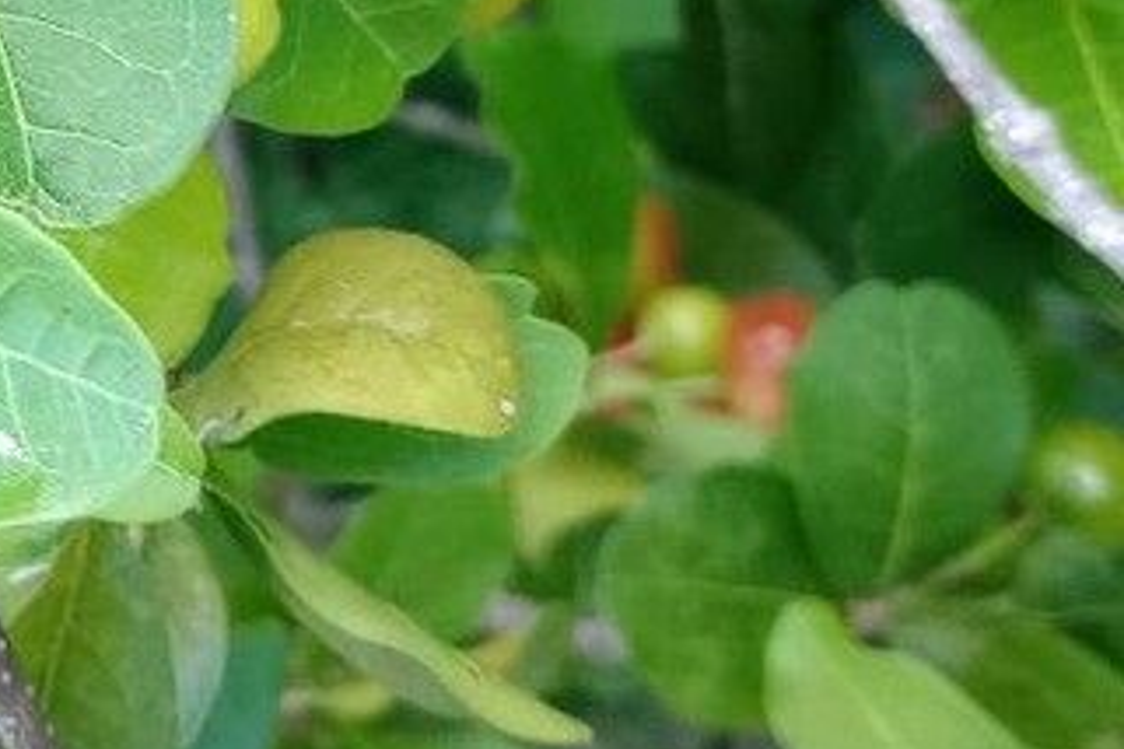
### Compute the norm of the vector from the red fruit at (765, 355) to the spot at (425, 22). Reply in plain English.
Somewhere around 10.7 centimetres.

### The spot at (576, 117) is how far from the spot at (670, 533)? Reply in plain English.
Approximately 3.7 centimetres.

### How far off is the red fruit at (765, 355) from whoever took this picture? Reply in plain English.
Depth: 34.8 centimetres.

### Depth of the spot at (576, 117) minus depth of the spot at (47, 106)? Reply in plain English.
It's 10.7 centimetres deeper.

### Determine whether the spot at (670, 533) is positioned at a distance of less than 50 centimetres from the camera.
Yes

